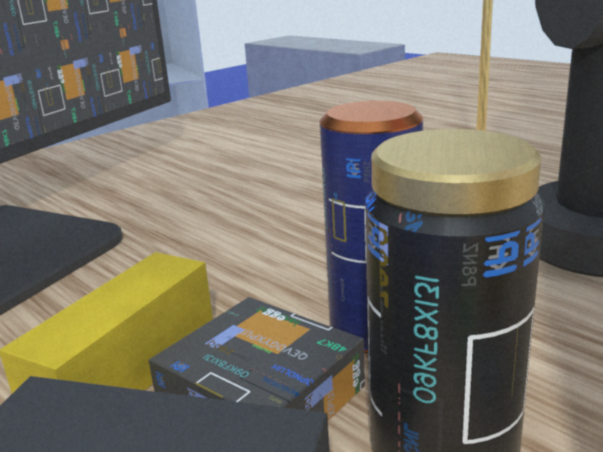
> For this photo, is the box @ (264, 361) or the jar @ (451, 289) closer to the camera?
jar
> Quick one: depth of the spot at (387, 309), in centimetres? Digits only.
24.2
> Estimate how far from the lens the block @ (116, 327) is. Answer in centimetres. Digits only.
31.7
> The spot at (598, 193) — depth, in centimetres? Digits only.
42.5
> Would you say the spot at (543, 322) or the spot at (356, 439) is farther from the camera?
spot at (543, 322)
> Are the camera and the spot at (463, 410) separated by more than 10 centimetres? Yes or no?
Yes.
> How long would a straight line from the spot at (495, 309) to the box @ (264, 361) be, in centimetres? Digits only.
12.6
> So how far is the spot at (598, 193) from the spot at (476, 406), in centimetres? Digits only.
24.1
